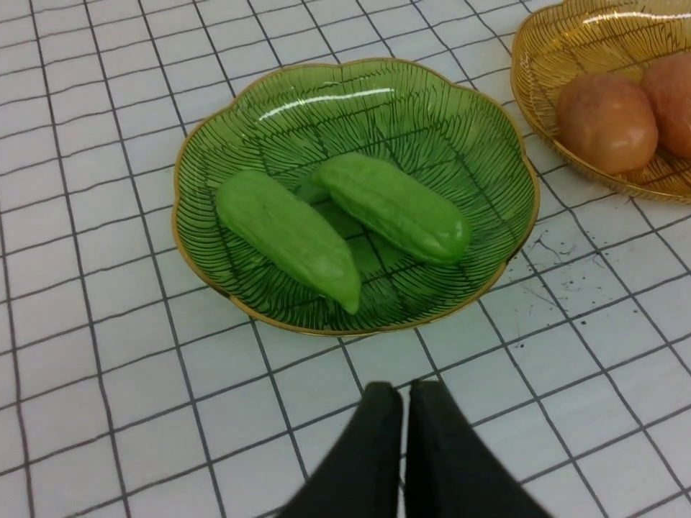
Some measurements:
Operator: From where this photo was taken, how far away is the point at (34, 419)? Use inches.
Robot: Its depth is about 15.7 inches.
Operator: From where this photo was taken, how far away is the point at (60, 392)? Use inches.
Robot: Its depth is about 16.0 inches.
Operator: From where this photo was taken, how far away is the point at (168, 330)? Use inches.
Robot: Its depth is about 16.8 inches.
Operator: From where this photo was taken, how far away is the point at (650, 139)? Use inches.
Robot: Its depth is about 17.5 inches.
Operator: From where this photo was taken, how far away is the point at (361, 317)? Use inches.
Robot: Its depth is about 16.6 inches.
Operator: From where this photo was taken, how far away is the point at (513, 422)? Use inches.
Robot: Its depth is about 14.9 inches.
